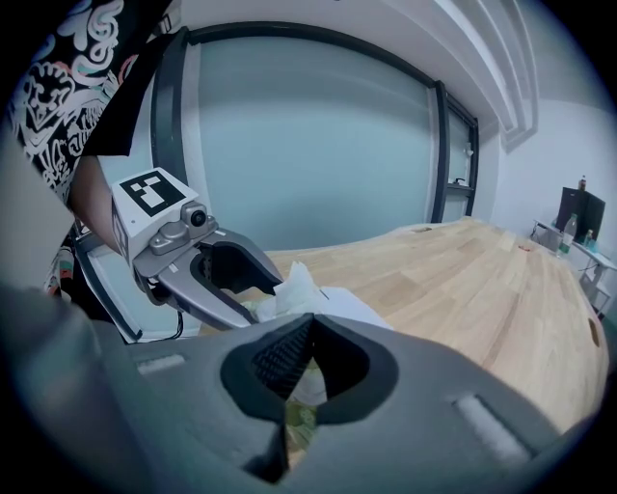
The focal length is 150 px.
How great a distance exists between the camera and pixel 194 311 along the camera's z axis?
9.2cm

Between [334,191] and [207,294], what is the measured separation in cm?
77.1

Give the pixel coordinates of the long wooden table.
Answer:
(472, 275)

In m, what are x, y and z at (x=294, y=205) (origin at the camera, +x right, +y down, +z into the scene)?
(-0.087, -0.192, 0.740)

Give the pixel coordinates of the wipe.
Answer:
(297,288)

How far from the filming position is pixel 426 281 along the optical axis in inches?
9.73

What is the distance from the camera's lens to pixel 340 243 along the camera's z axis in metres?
0.910

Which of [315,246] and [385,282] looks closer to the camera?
[385,282]

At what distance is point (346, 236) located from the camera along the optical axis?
904 mm

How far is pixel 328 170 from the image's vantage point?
0.716 m

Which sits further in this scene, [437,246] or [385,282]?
[437,246]

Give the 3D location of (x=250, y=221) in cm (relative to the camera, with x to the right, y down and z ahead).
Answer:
(-31.1, -10.6, 70.7)

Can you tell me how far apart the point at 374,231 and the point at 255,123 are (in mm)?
930

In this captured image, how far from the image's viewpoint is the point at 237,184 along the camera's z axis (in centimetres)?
62.4

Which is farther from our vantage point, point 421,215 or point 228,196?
point 421,215

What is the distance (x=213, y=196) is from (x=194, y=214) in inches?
24.56

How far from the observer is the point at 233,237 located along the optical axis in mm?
169

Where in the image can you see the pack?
(299,420)

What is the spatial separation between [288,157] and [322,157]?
0.172m

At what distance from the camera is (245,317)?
10.0 cm
